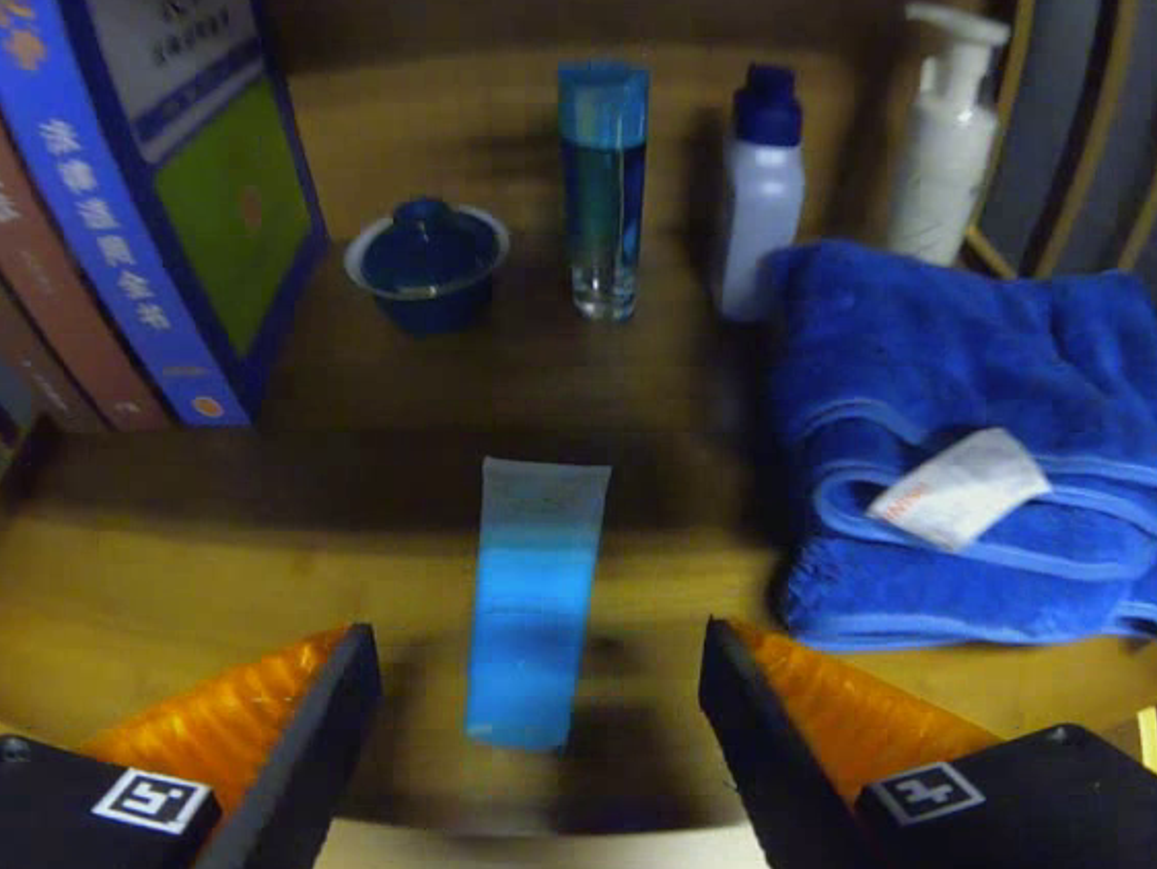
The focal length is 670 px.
To grasp the light blue tube seen at column 538, row 497, the gripper must open about 4 cm.
The direct distance between the light blue tube seen at column 538, row 497 and the blue towel seen at column 931, row 353 works out to 15 cm.
Between the blue towel seen at column 931, row 353 and the blue cap seen at column 766, row 106, the one closer to the camera is the blue towel.
The camera is separated from the light blue tube seen at column 538, row 497 by 24 cm.
